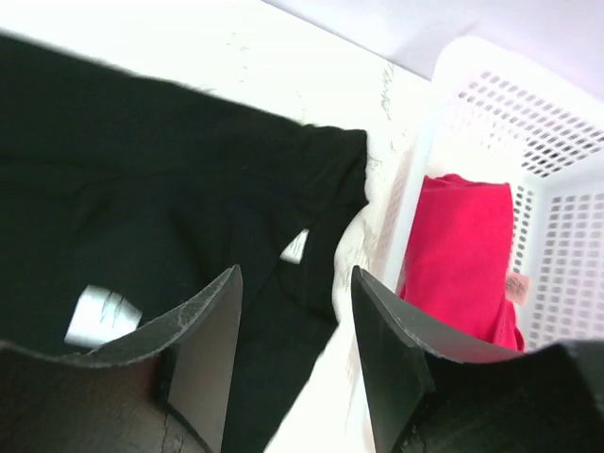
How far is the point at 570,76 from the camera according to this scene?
34.8cm

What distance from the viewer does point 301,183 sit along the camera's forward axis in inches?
13.92

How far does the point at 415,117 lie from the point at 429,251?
0.557 ft

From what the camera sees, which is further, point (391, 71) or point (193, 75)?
point (391, 71)

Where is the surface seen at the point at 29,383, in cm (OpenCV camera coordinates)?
(-2.9, 1.7, 3.9)

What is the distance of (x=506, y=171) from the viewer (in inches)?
16.69

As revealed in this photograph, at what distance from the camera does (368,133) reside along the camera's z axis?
38.6 cm

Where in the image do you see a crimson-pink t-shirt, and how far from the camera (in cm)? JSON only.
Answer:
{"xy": [462, 255], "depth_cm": 30.0}

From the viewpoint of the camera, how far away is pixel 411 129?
400 millimetres

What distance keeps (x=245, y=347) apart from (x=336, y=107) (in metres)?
0.251

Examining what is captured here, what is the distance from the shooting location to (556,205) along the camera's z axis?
419 mm

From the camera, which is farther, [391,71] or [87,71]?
[391,71]

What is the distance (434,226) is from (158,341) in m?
0.271

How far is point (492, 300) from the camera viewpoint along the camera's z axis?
0.303 meters

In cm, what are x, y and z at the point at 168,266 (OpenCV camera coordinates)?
(-11.2, 3.3, 31.2)

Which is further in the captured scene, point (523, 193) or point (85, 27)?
point (523, 193)

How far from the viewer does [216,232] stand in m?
0.327

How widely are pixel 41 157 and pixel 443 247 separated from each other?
339 mm
